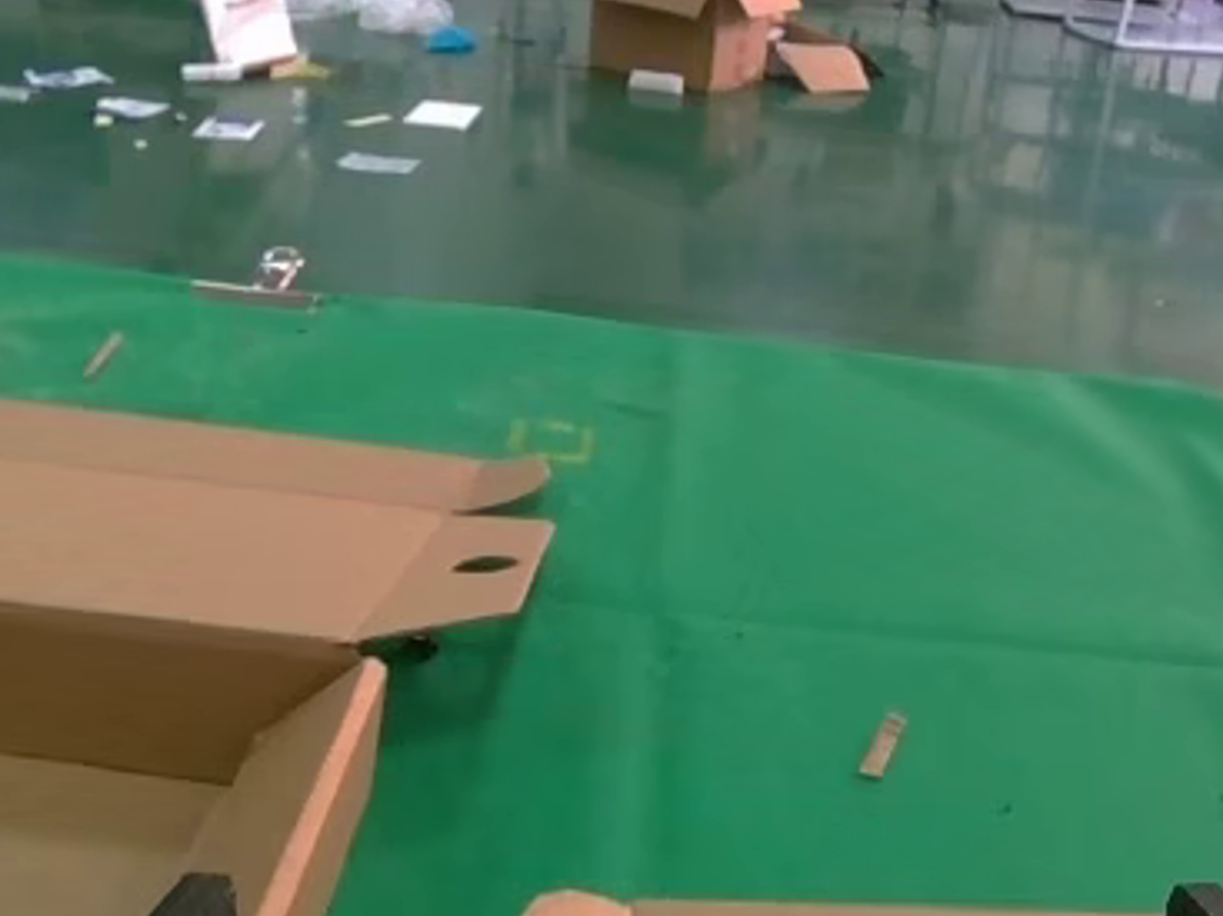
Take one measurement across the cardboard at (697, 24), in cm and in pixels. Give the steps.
Physical size ≈ 57.5 cm
Endpoints: (593, 14), (769, 32)
Size in pixels = √((769 − 593)² + (32 − 14)²) = 177 px
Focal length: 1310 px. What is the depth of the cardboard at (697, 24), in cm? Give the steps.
Distance = focal length × physical size ÷ size in pixels = 1310 × 57.5 ÷ 177 = 425.6 cm
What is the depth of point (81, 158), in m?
3.185
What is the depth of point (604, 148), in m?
3.631
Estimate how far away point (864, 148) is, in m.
3.844
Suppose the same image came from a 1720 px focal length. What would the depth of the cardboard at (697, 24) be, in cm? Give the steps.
Distance = focal length × physical size ÷ size in pixels = 1720 × 57.5 ÷ 177 = 558.8 cm
